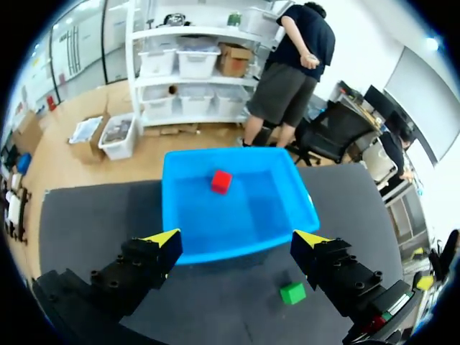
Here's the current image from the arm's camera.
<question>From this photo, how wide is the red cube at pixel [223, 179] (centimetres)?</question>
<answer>Approximately 3.1 centimeters.</answer>
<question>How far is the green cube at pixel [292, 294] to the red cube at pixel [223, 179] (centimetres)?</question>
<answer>Approximately 23.4 centimeters.</answer>
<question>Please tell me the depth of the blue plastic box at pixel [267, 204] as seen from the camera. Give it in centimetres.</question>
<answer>Approximately 29.2 centimeters.</answer>
